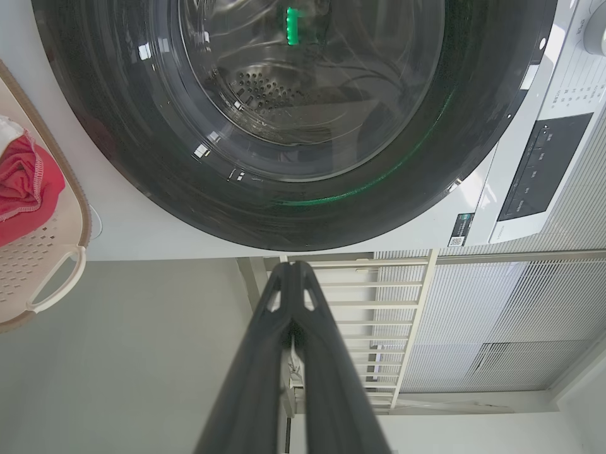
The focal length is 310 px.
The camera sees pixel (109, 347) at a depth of 0.71m.
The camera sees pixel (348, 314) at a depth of 1.77m.
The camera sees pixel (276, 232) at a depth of 0.45m.
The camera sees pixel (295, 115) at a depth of 0.43m.
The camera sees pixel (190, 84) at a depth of 0.39m.
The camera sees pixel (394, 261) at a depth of 1.57m.
